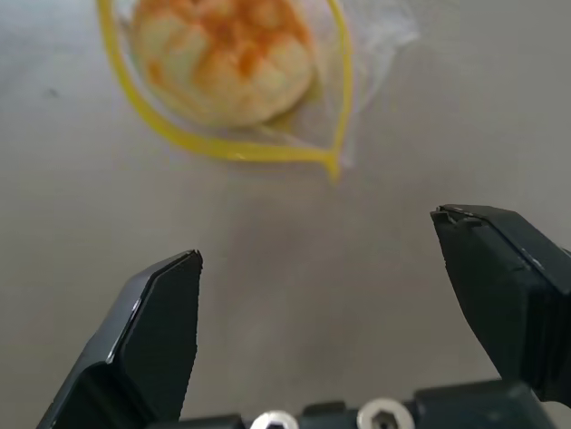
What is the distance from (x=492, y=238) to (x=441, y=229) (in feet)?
0.08

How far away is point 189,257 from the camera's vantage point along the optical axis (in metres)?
0.10

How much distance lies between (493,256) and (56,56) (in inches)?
7.98

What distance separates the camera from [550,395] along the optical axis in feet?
0.21

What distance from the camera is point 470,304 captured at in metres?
0.08

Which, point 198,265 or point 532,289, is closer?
point 532,289

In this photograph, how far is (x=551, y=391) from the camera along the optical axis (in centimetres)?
6.4

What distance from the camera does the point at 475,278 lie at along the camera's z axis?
0.08 metres

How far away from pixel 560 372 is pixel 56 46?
0.736ft

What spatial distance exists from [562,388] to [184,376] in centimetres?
7.4

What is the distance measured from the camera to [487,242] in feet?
0.24

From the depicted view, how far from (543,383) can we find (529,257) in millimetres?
23

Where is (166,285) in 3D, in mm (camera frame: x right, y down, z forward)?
(-27, 16, 82)

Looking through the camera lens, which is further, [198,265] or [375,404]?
[198,265]

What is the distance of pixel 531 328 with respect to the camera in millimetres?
63

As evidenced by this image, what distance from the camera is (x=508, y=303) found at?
67 mm

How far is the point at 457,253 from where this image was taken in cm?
8.7

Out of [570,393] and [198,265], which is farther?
[198,265]

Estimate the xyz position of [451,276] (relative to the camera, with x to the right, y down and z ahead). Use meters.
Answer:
(0.042, 0.016, 0.092)

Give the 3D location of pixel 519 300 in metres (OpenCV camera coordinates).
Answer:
(0.042, 0.015, 0.064)

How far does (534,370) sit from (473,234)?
0.091 feet
